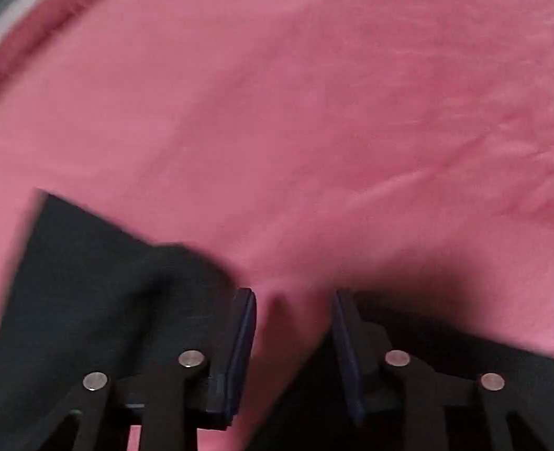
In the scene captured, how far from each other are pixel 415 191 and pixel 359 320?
7.3cm

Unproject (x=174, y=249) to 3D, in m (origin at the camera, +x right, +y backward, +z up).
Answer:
(-0.052, -0.157, -0.013)

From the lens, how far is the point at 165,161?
0.198 metres

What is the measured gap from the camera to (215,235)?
16.3cm

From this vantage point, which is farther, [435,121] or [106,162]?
[106,162]

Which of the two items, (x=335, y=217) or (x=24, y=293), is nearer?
(x=335, y=217)

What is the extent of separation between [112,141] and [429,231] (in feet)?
0.773

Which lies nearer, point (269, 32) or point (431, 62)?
point (431, 62)

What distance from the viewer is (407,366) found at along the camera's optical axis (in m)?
0.073

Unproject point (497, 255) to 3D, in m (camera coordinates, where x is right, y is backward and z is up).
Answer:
(0.094, -0.115, -0.014)

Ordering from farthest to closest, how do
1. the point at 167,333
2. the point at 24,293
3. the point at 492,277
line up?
the point at 24,293, the point at 167,333, the point at 492,277

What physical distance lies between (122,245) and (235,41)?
0.182 m

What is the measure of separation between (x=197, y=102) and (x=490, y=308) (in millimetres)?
215

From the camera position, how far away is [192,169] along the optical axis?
0.186 meters

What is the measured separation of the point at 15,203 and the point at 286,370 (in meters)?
0.335

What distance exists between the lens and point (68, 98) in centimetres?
32.0

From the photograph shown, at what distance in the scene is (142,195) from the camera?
193mm

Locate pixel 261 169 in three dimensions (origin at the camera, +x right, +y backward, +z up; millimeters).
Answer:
(-8, -170, 30)

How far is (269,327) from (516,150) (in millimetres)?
149

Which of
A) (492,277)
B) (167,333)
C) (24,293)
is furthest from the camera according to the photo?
(24,293)

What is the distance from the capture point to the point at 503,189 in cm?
12.3

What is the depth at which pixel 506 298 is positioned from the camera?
107 mm

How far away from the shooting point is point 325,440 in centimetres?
9.9
